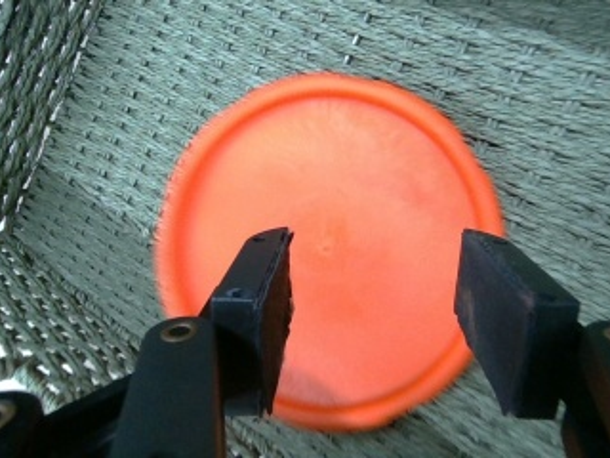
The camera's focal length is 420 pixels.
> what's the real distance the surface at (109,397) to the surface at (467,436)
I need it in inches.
The straight-line distance between the surface at (109,397) and the surface at (467,436) is 5.9 inches.
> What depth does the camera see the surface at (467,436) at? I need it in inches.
The camera depth at the surface at (467,436) is 6.4 inches.
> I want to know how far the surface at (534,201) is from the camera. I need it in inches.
From where the picture was taken, the surface at (534,201) is about 6.3 inches away.
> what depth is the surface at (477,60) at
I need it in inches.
Along the camera's viewing axis, the surface at (477,60) is 6.8 inches out.
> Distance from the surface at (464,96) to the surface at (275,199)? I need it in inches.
In the real scene, the surface at (275,199) and the surface at (464,96) are separated by 3.8 inches, point to point.
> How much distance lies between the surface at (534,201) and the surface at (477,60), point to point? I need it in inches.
As the crow flies, the surface at (534,201) to the surface at (477,60) is 2.6 inches.
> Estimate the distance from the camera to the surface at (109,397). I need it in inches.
Looking through the camera, the surface at (109,397) is about 2.6 inches away.
